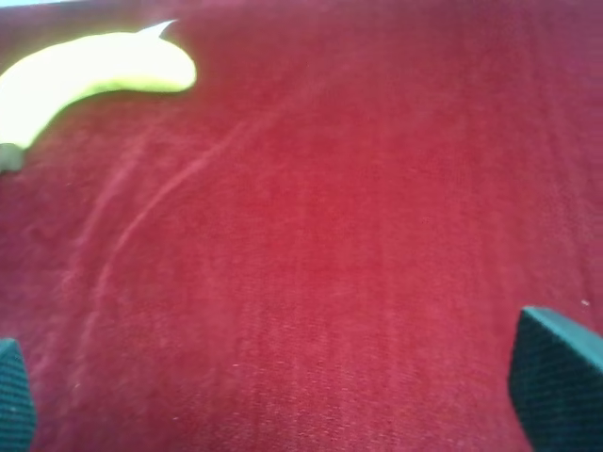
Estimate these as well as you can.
Q: Depth comparison between pixel (571, 65) and pixel (339, 391): which is farther?
A: Pixel (571, 65)
Q: Camera-to-pixel (564, 14) range?
A: About 21.2 inches
Q: the camera and the banana @ (89, 79) less than 33 inches apart? Reply YES or NO.
A: YES
Q: Could you figure out which of pixel (506, 17) and pixel (530, 169) is farther away?
A: Pixel (506, 17)
Q: I'd like to know which is nearer the camera: pixel (409, 45) or pixel (497, 374).
A: Pixel (497, 374)
Q: Pixel (339, 391) to the banana @ (89, 79), how far?
A: About 13.4 inches
Q: Give the 3D distance separating pixel (564, 14) and pixel (571, 65).
A: About 2.7 inches
